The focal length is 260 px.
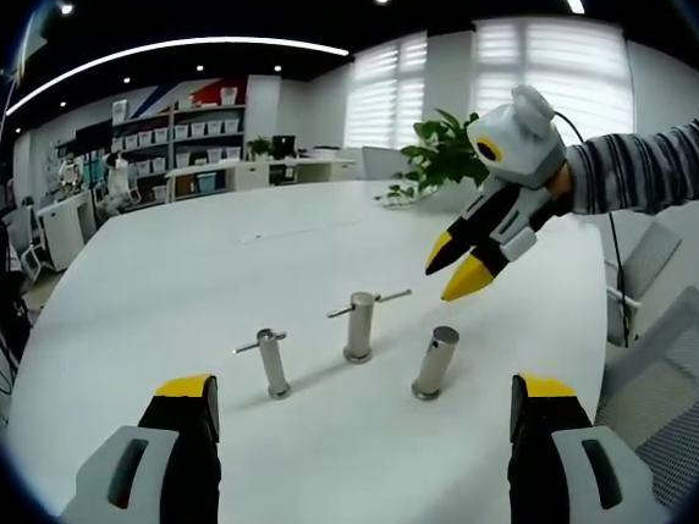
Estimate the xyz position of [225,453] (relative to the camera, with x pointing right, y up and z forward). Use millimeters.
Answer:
(-88, -133, 128)

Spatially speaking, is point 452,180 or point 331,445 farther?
point 452,180

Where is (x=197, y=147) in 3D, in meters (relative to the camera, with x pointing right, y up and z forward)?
(-2.908, 2.181, 3.957)

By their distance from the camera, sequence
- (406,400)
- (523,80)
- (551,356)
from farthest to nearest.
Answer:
(523,80), (551,356), (406,400)

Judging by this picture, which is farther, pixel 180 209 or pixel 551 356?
pixel 180 209

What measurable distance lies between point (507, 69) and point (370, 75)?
231.8 cm

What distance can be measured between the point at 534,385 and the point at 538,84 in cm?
275.3

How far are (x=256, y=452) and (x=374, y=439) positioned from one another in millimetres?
85

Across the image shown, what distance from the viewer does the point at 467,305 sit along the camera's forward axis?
1.033 feet

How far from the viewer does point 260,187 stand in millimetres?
2688

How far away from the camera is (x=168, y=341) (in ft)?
0.717

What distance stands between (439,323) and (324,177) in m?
3.258

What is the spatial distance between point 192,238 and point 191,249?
0.069m

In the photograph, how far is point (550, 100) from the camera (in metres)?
1.442

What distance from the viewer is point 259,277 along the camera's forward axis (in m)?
0.357

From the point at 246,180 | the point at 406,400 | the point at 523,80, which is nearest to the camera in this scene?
the point at 406,400

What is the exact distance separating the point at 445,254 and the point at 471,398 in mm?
141

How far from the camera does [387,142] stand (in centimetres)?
333.8

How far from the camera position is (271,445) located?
0.142 m

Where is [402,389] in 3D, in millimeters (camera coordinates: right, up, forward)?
(44, -108, 198)

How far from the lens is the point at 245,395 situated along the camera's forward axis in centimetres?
18.0

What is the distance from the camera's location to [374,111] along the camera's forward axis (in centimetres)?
343.6
